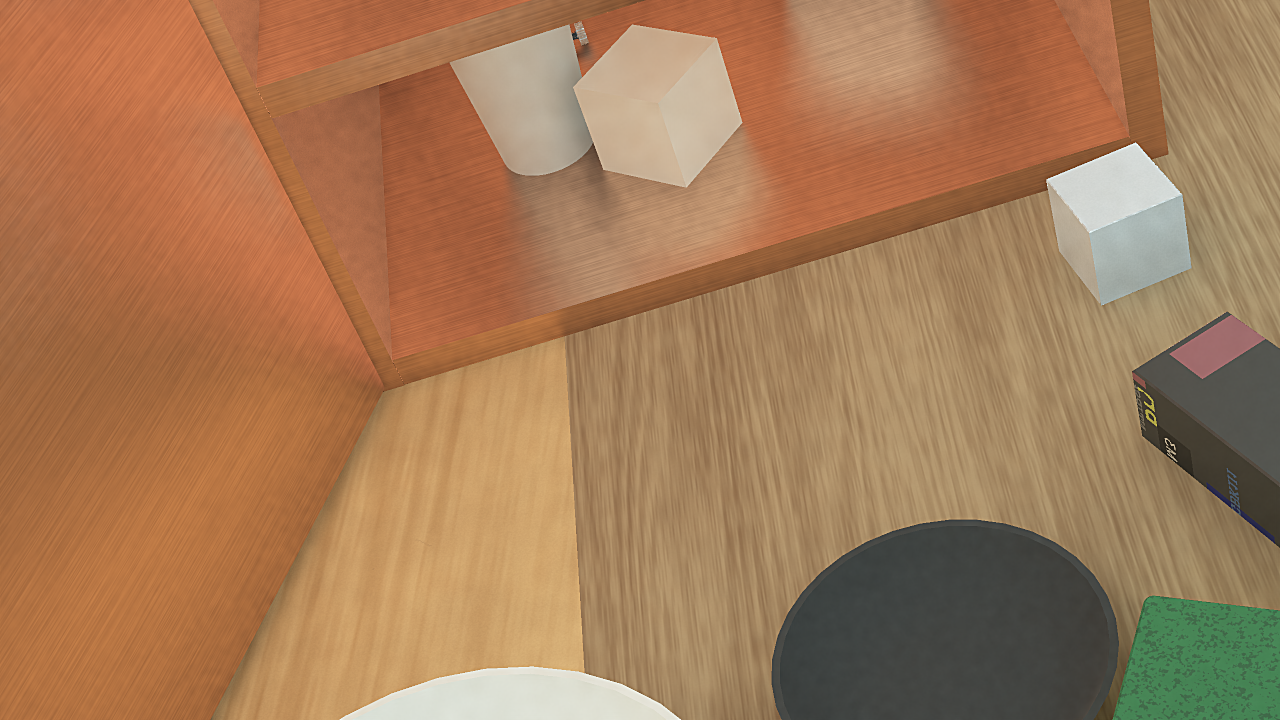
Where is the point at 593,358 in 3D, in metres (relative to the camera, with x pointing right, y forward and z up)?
(-0.021, 0.890, 0.001)

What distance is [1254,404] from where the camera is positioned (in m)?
0.71

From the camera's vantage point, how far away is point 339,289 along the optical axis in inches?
34.37

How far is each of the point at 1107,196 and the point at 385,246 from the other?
0.35 m

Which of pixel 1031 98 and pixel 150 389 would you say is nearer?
pixel 150 389

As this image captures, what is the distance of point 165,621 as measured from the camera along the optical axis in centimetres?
76.5

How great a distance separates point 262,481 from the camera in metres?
0.82

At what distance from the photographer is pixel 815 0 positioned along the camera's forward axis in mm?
1018

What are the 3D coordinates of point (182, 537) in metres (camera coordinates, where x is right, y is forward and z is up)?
(-0.177, 0.774, -0.069)

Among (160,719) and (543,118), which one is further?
(543,118)

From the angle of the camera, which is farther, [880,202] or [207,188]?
[880,202]

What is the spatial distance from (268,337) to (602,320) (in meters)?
0.16

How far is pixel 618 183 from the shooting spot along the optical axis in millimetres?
952

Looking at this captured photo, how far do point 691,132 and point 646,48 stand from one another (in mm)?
46

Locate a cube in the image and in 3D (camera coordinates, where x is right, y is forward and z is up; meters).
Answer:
(659, 104), at (0.009, 0.904, 0.115)

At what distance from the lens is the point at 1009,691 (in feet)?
2.28

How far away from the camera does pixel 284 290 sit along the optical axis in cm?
83.5

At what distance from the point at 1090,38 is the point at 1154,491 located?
244 millimetres
